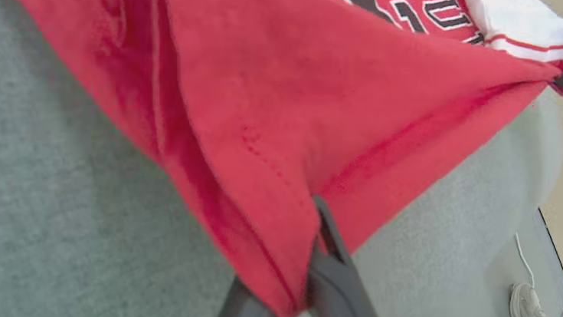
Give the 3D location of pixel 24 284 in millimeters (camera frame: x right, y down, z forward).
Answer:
(-65, 32, 93)

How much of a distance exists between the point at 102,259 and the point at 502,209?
12.79 inches

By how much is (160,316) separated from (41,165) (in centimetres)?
5.5

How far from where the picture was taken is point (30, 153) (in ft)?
0.33

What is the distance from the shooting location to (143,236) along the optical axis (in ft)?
0.38

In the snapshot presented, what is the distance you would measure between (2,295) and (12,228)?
0.02 metres

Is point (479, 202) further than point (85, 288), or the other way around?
point (479, 202)

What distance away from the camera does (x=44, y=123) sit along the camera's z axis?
10.4 centimetres

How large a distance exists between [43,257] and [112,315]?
25 millimetres

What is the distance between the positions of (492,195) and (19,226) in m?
0.32

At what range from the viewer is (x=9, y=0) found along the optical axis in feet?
0.35

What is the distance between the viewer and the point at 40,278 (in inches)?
3.75

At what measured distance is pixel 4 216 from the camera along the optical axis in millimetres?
93

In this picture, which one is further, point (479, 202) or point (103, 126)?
point (479, 202)

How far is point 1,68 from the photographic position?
0.10 m

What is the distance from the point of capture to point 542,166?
1.392ft

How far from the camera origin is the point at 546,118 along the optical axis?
469mm

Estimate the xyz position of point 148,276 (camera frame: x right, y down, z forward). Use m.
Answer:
(-0.041, 0.036, 0.113)

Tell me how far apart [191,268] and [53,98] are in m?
0.07

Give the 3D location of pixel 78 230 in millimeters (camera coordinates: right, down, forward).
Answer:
(-57, 20, 103)
